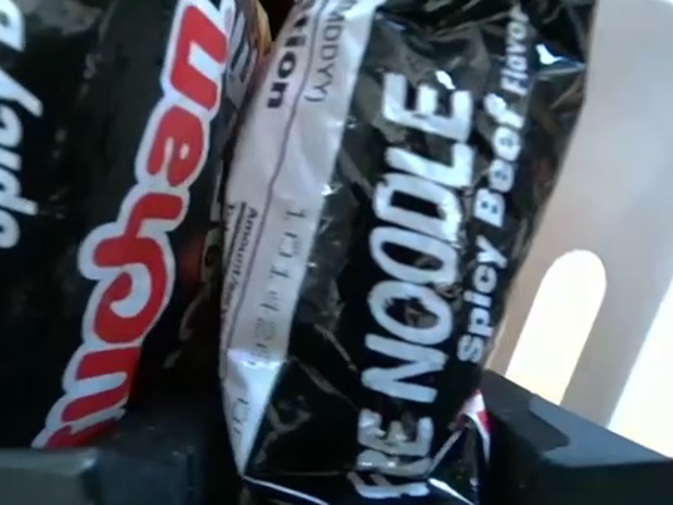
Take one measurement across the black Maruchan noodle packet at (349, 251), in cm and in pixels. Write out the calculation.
Real size ~ 3.7 cm
Edges: (227, 237), (516, 272)
Size in the image = sqrt((516 - 227)**2 + (272 - 237)**2) = 291 px
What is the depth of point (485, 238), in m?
0.06
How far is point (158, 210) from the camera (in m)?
0.06
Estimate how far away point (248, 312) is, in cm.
6.1
